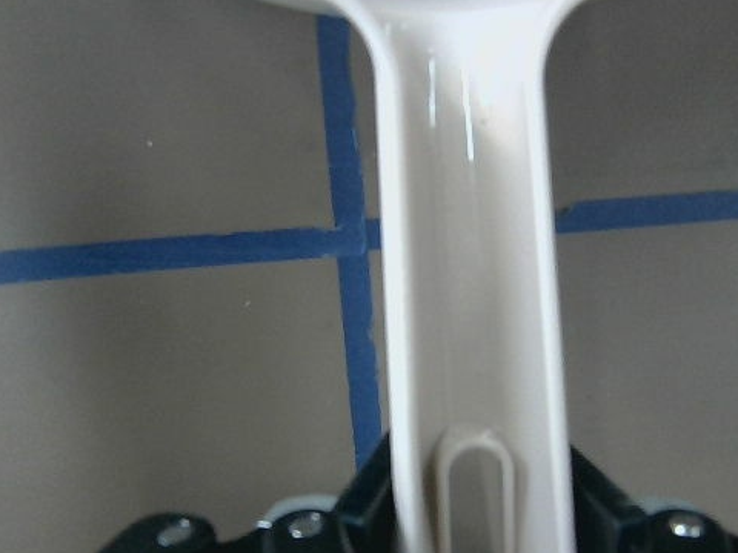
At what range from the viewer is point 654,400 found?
0.793 ft

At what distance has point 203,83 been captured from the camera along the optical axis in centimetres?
20.8

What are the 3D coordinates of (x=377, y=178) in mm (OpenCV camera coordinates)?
(3, -29, 217)

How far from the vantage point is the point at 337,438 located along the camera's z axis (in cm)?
23.8

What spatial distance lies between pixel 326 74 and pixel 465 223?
0.260 ft

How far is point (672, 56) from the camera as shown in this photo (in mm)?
212

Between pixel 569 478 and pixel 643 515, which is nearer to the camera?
pixel 643 515

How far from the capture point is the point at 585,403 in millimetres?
240

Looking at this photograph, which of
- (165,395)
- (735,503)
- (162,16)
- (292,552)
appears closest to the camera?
(292,552)

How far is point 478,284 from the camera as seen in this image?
0.498 ft

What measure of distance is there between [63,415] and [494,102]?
0.165 metres

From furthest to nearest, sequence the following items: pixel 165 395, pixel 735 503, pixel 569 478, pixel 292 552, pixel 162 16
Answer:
pixel 735 503 > pixel 165 395 > pixel 162 16 > pixel 569 478 > pixel 292 552

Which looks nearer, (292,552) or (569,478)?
(292,552)

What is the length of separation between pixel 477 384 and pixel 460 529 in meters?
0.030

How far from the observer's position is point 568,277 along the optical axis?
8.99 inches

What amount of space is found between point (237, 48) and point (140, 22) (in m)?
0.026

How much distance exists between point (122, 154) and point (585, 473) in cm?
15.5

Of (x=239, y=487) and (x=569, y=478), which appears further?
(x=239, y=487)

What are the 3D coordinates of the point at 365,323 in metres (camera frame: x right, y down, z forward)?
(-0.001, 0.015, 0.229)

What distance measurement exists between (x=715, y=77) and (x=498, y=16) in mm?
94

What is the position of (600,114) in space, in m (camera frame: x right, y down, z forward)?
(0.070, -0.049, 0.215)

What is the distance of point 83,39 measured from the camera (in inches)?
7.99

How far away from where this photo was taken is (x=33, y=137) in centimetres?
20.9
